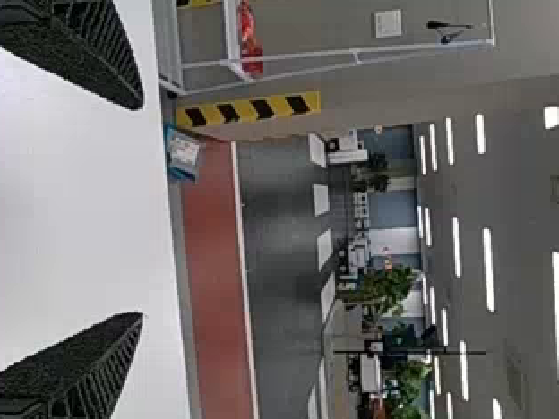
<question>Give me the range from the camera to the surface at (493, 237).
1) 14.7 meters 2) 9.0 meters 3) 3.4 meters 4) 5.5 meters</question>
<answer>4) 5.5 meters</answer>
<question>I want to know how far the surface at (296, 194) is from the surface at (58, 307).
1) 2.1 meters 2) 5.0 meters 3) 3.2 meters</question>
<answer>2) 5.0 meters</answer>
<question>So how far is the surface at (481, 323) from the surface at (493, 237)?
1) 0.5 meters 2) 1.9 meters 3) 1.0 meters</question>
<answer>2) 1.9 meters</answer>
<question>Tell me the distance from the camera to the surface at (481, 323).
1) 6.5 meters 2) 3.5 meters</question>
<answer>1) 6.5 meters</answer>
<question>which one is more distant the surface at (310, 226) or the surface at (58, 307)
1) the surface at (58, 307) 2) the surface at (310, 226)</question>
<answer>2) the surface at (310, 226)</answer>
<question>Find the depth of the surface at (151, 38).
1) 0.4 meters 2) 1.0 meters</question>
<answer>1) 0.4 meters</answer>
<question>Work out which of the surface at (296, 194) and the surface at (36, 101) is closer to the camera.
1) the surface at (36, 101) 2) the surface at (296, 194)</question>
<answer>1) the surface at (36, 101)</answer>
